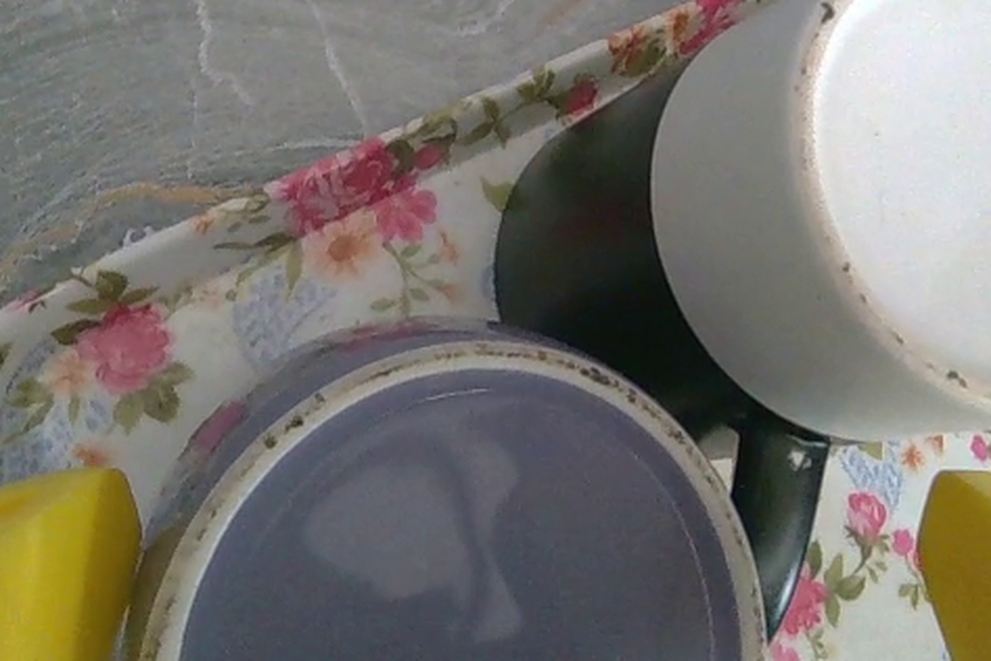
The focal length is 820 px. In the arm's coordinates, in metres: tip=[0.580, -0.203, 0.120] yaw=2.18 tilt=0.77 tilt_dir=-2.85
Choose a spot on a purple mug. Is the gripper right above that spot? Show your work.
Purple mug: pixel (444, 544)
Going straight down, the gripper lands at: (517, 516)
Gap right in the image ≈ -0.009 m
Gap up in the image ≈ -0.002 m
Image right, in the arm's axes = (cos(yaw), sin(yaw)) = (cos(2.18), sin(2.18)) = (-0.572, 0.820)
Image up, in the arm's axes = (-sin(yaw), cos(yaw)) = (-0.820, -0.572)
Move = gap right × image right + gap up × image up = -0.009 × (-0.572, 0.820) + (-0.002) × (-0.820, -0.572) = (0.007, -0.006) m
Target = tip + move = (0.580, -0.203) + (0.007, -0.006) = (0.587, -0.209) m
Length of the move = √(0.007² + (-0.006)²) = 0.009 m
Lined up (within 0.02 m)? 0.009 < 0.02, so yes
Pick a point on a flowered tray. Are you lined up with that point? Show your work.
Flowered tray: pixel (151, 314)
Going straight down, the gripper lands at: (517, 516)
Gap right in the image ≈ -0.054 m
Gap up in the image ≈ 0.034 m
Image right, in the arm's axes = (cos(yaw), sin(yaw)) = (cos(2.18), sin(2.18)) = (-0.572, 0.820)
Image up, in the arm's axes = (-sin(yaw), cos(yaw)) = (-0.820, -0.572)
Move = gap right × image right + gap up × image up = -0.054 × (-0.572, 0.820) + 0.034 × (-0.820, -0.572) = (0.003, -0.064) m
Target = tip + move = (0.580, -0.203) + (0.003, -0.064) = (0.583, -0.267) m
Length of the move = √(0.003² + (-0.064)²) = 0.064 m
Lined up (within 0.02 m)? 0.064 ≥ 0.02, so no
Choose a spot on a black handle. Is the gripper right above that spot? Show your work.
Black handle: pixel (785, 498)
Going straight down, the gripper lands at: (517, 516)
Gap right in the image ≈ 0.051 m
Gap up in the image ≈ 0.000 m
Image right, in the arm's axes = (cos(yaw), sin(yaw)) = (cos(2.18), sin(2.18)) = (-0.572, 0.820)
Image up, in the arm's axes = (-sin(yaw), cos(yaw)) = (-0.820, -0.572)
Move = gap right × image right + gap up × image up = 0.051 × (-0.572, 0.820) + 0.000 × (-0.820, -0.572) = (-0.029, 0.042) m
Target = tip + move = (0.580, -0.203) + (-0.029, 0.042) = (0.551, -0.161) m
Length of the move = √((-0.029)² + 0.042²) = 0.051 m
Lined up (within 0.02 m)? 0.051 ≥ 0.02, so no
